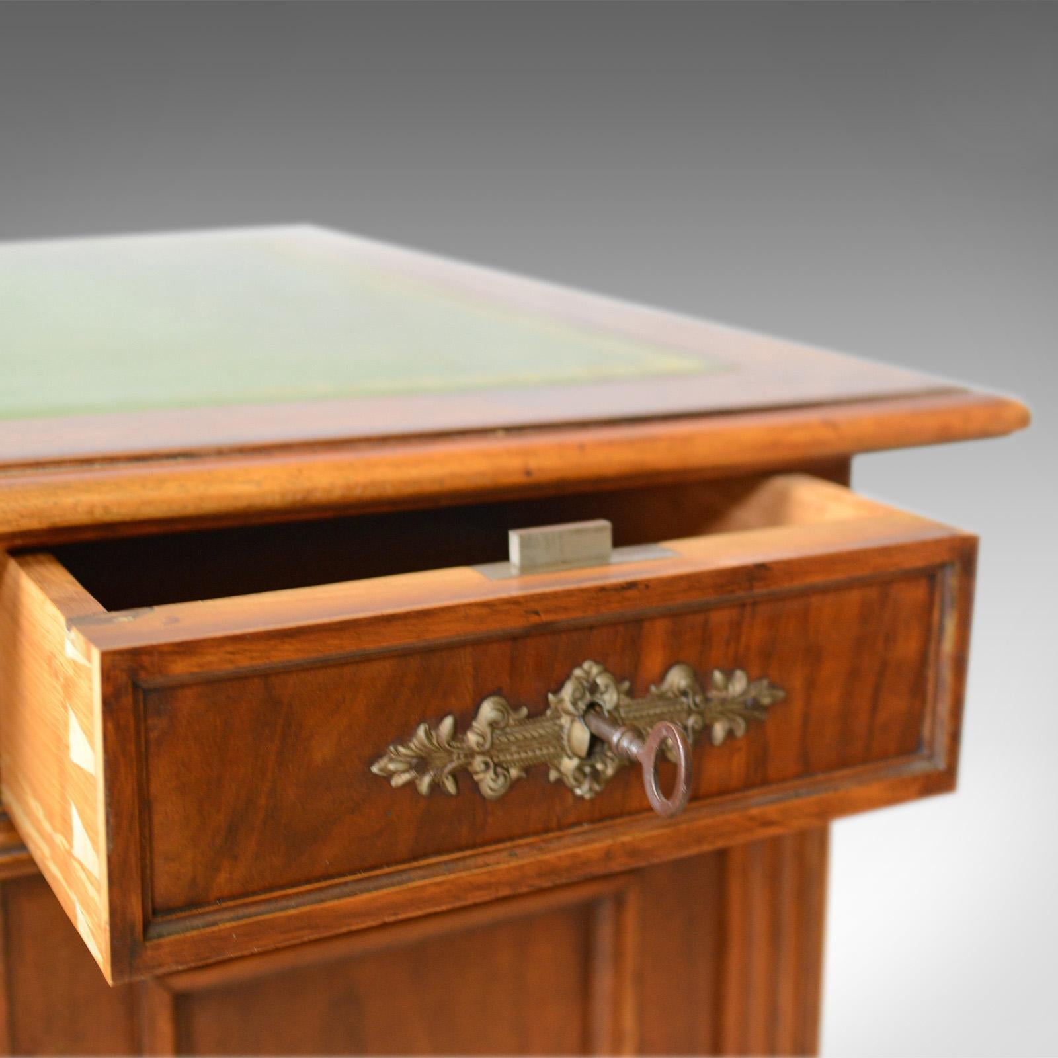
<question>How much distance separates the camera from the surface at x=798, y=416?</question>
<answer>Depth: 85.3 cm.</answer>
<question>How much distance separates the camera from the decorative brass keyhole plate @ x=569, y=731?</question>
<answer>Depth: 75.8 cm.</answer>
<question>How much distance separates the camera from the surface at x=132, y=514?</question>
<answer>Depth: 74.3 cm.</answer>
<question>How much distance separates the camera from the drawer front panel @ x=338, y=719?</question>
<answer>Depth: 72.1 cm.</answer>
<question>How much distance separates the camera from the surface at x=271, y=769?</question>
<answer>Depth: 71.5 cm.</answer>
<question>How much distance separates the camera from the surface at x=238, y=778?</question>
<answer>Depth: 71.1 cm.</answer>
